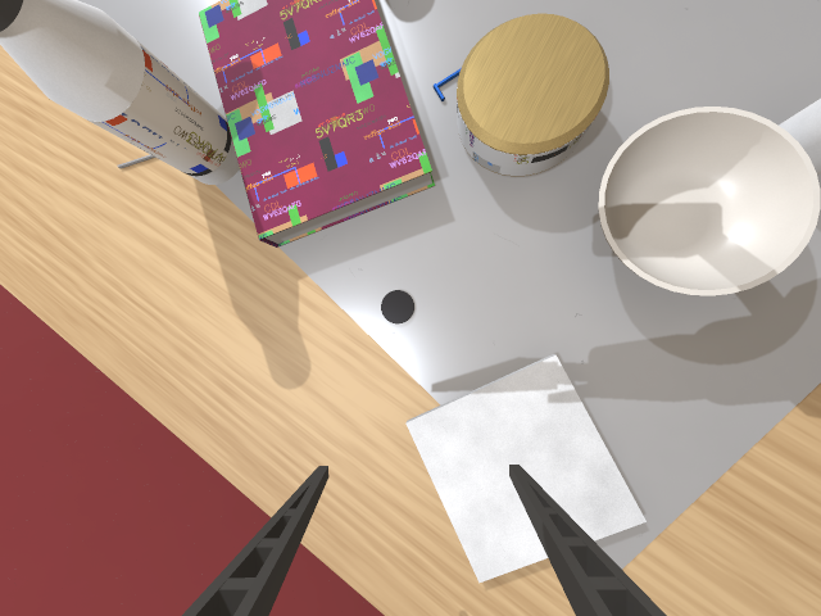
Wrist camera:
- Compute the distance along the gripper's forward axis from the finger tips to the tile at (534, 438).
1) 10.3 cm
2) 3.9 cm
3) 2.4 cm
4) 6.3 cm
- 4
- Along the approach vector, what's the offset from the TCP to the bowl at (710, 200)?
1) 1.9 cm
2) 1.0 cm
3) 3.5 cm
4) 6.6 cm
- 4
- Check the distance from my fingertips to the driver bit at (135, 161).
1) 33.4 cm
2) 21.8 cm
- 1
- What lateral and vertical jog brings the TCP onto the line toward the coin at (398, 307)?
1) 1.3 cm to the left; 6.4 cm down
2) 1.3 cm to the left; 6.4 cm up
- 2
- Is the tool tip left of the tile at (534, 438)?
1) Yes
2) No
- 1
